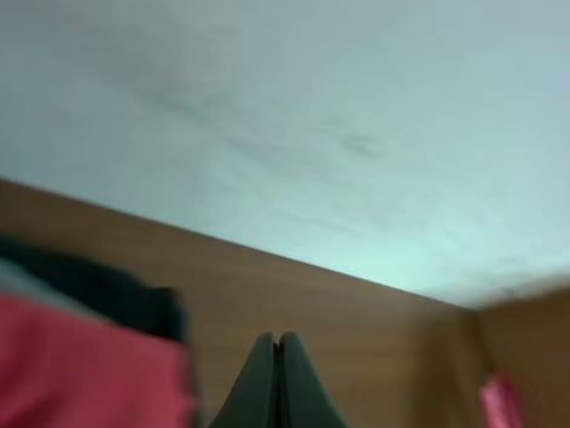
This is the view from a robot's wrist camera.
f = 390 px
As for the surface at x=492, y=169 and the surface at x=238, y=254, the farther away is the surface at x=238, y=254.
From the look of it, the surface at x=262, y=252 is 43 cm from the camera.
The estimated depth of the surface at x=288, y=249 from the camera is 45 cm.
